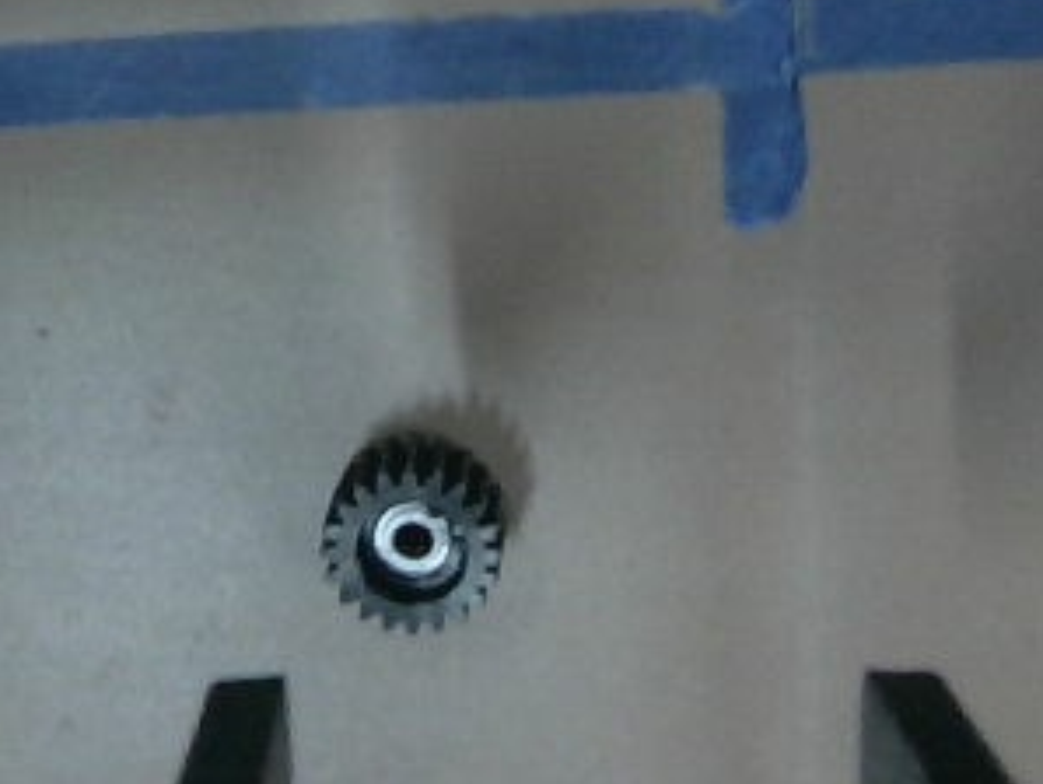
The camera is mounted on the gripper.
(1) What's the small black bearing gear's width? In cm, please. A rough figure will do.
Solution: 2cm
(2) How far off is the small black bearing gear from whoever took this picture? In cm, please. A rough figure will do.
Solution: 20cm
